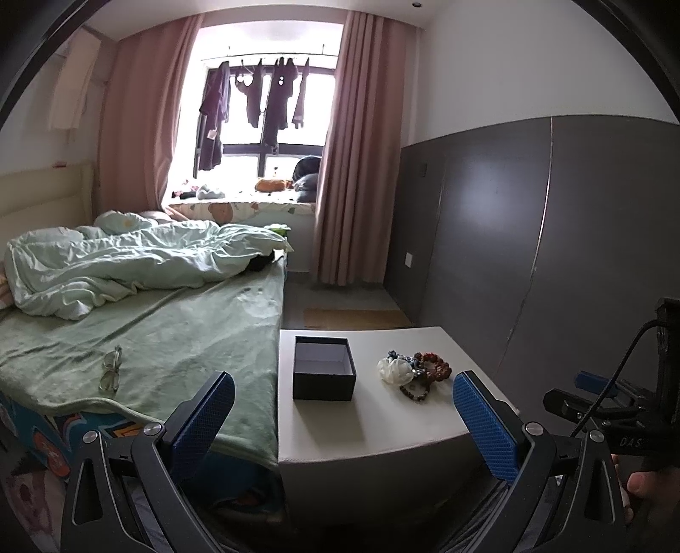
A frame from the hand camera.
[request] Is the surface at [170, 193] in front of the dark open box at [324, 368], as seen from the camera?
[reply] no
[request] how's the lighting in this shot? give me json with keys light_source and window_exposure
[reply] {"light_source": "daylight from the window", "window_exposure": "overexposed"}
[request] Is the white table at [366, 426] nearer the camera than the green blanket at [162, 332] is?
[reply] yes
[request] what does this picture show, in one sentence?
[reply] a wide-angle view of a bedroom, with gripper jaws in front of a white table that has an open box and some beaded jewellery on it.
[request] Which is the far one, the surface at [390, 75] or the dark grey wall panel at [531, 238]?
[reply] That would be the surface at [390, 75].
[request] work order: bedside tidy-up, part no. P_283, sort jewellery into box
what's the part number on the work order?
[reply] P_283
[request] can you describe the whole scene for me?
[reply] it's a bedroom with an unmade bed covered in pale green bedding on the left and a white table in front holding an open black box and a small pile of beaded jewellery. at the back there's a bright window with pink curtains and dark clothes hanging in front of it, and the right wall has dark grey panelling. two gripper jaws with blue pads reach in from the bottom.
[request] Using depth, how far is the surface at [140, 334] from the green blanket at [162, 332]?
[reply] Somewhere around 2.4 in.
